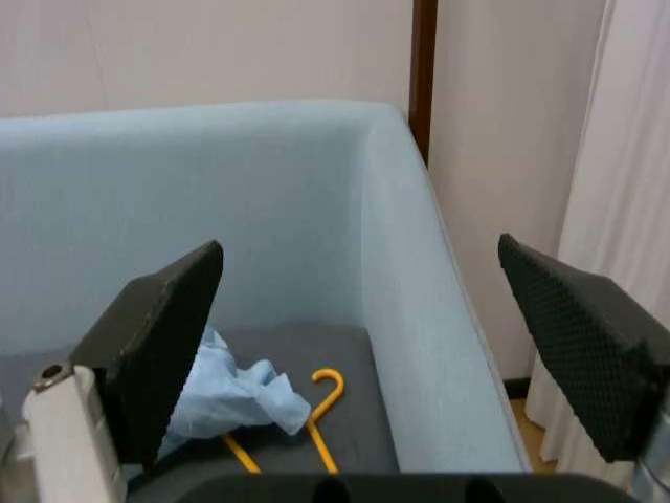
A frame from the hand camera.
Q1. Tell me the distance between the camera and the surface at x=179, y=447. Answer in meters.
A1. 0.480 meters

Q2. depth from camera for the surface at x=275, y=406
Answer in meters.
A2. 0.461 meters

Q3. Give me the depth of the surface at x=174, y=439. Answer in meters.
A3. 0.459 meters

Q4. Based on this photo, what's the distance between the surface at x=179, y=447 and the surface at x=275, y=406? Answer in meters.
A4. 0.152 meters

